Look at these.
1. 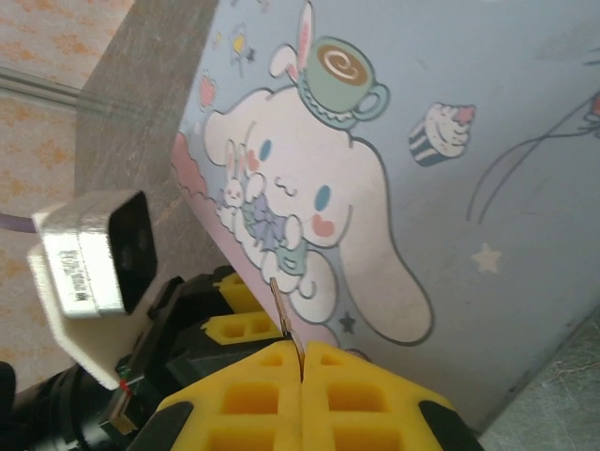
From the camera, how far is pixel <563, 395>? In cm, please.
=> about 12.6 cm
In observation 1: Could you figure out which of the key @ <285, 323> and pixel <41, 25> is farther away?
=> pixel <41, 25>
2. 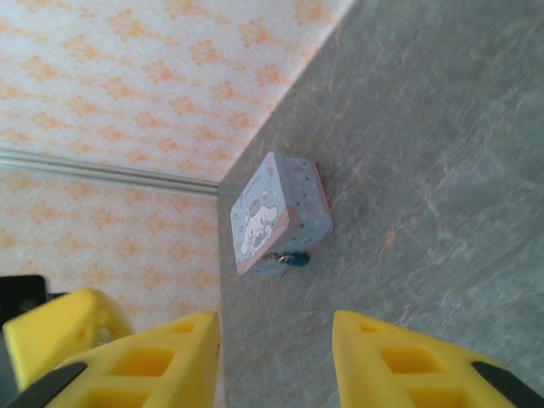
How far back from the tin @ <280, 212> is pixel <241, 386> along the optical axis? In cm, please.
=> about 21.3 cm
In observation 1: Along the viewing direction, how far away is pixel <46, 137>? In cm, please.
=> about 68.9 cm
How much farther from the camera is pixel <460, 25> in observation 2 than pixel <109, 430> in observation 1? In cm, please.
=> 18.5 cm
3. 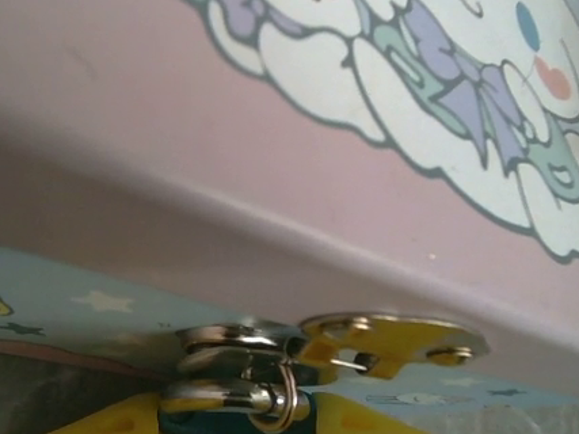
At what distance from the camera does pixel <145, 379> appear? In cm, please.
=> about 9.9 cm
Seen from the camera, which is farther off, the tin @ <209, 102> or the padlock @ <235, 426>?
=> the padlock
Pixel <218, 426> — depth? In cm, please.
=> about 8.0 cm
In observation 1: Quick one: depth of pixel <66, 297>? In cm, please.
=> about 13.4 cm
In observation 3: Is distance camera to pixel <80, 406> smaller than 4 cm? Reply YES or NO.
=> NO
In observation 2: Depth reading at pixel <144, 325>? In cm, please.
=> about 74.4 cm
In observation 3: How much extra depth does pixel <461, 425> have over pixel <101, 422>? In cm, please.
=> about 8.5 cm
